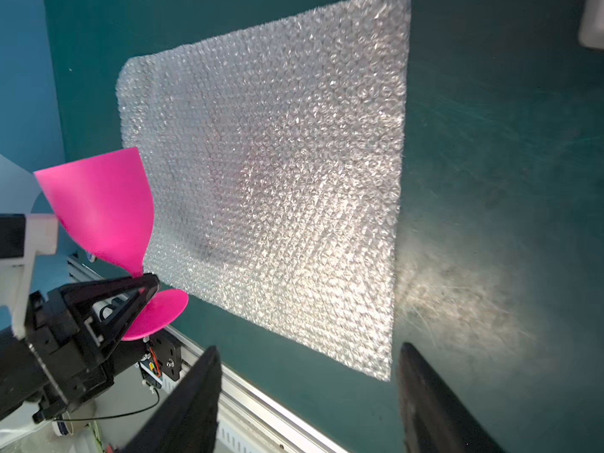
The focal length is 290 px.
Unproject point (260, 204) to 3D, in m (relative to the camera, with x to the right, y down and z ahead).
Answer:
(-0.044, -0.023, 0.304)

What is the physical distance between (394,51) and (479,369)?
235 mm

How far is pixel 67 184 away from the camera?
0.23 m

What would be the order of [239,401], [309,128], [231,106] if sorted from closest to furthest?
[309,128], [231,106], [239,401]

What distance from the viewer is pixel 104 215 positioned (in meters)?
0.25

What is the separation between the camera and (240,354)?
0.38m

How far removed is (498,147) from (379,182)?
0.08 m

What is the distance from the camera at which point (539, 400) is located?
208 mm

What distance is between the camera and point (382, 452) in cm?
29.3

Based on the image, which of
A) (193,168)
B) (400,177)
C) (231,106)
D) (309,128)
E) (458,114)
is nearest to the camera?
(458,114)

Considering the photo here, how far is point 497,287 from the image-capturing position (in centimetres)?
20.7

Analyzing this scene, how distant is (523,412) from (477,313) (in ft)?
0.24

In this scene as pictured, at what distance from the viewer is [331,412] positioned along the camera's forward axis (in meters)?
0.32

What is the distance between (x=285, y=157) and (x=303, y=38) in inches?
3.84

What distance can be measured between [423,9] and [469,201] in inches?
5.12

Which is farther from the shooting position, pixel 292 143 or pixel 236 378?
pixel 236 378

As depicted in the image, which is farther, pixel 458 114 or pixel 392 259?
pixel 392 259

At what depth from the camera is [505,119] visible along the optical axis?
184mm

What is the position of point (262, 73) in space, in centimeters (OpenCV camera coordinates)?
(-3.9, -14.0, 27.1)

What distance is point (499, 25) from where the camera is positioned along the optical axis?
0.572 ft

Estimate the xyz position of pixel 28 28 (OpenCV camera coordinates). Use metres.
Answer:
(-0.485, -0.327, 0.482)

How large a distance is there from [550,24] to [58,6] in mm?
681
